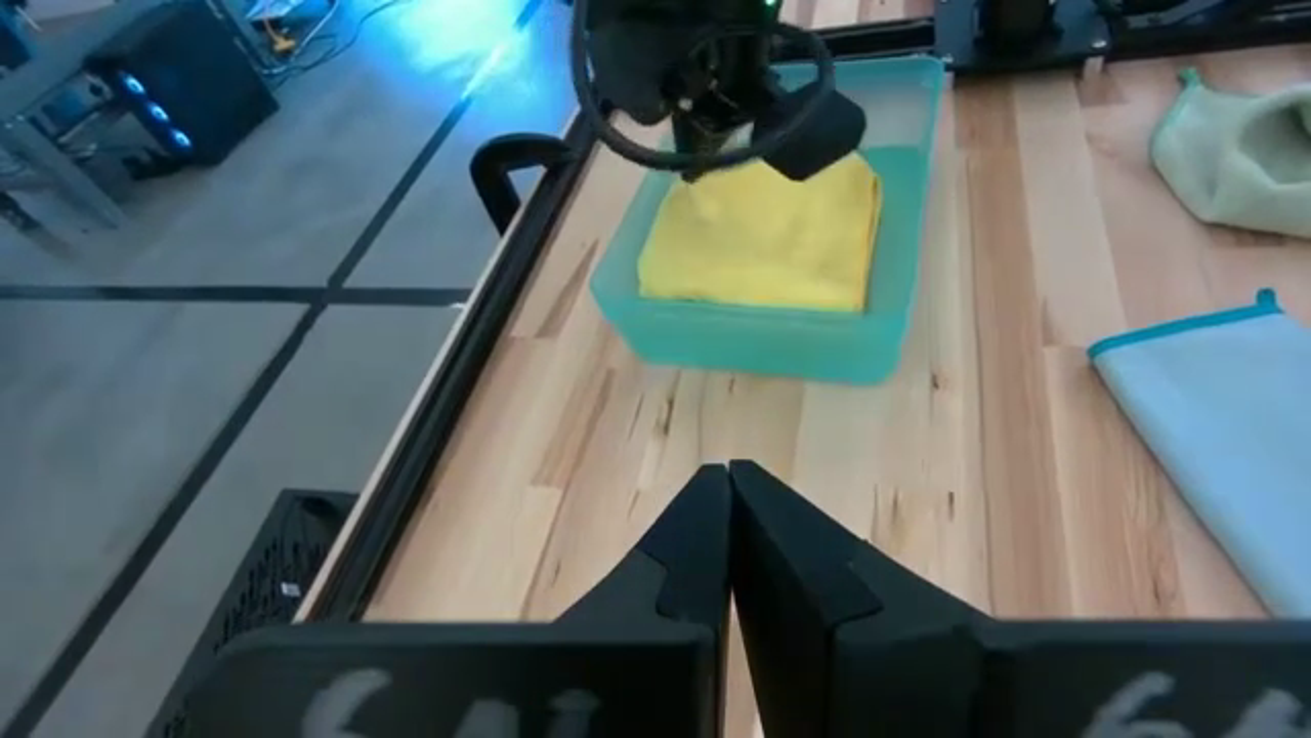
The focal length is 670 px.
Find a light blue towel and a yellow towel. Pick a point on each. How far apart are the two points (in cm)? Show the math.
Light blue towel: pixel (1209, 372), depth ≈ 34.0 cm
Yellow towel: pixel (763, 236), depth ≈ 39.4 cm
Difference in the image plane ≈ 23.8 cm
Depth difference = 39.4 − 34.0 = 5.4 cm
Total distance = √(difference in the image plane² + depth difference²) = √(23.8² + 5.4²) = 24.4 cm
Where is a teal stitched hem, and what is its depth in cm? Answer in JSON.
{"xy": [1266, 306], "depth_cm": 35.3}
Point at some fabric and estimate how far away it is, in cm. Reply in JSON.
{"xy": [1232, 140], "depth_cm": 38.4}
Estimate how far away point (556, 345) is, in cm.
47.0
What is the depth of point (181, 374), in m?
1.933
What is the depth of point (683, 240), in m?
0.408
